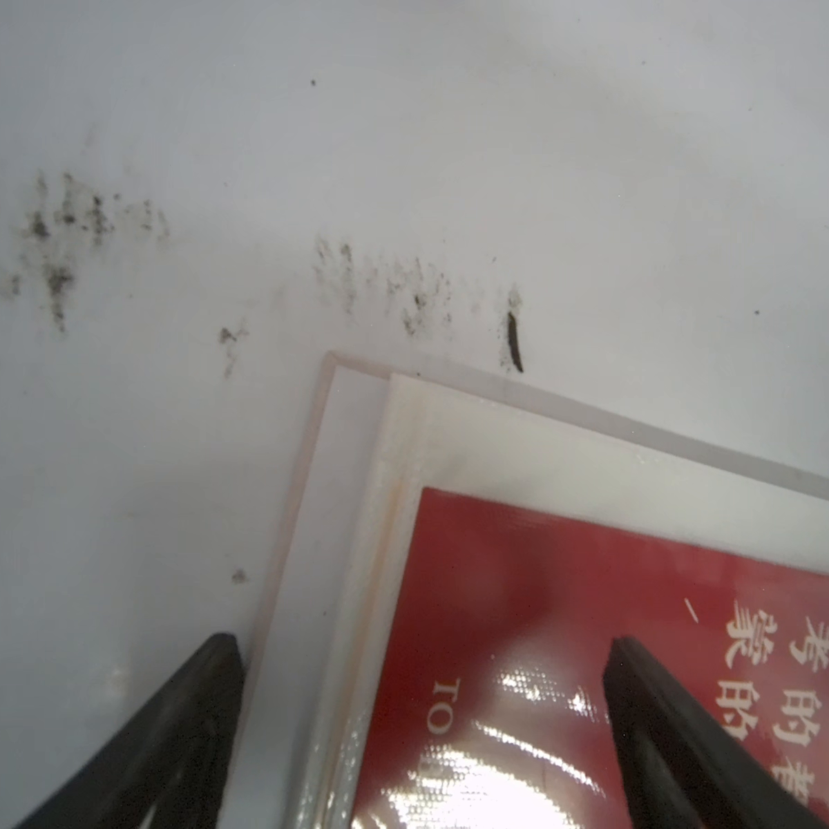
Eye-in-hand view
[request] how do i move the hand so it points straight at the red card at <523, 588>, left/right and up/down
In cm, please.
[reply] 2.1 centimetres to the right / 0.0 centimetres up
[request] Find the depth of the red card at <523, 588>. In cm, please.
[reply] About 11.2 centimetres
